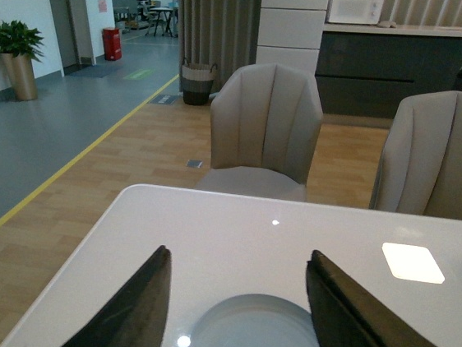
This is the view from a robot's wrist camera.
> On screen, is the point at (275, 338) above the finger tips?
no
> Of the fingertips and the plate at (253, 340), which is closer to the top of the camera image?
the fingertips
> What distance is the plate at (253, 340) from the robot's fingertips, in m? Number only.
0.412
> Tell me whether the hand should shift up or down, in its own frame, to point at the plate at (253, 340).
down
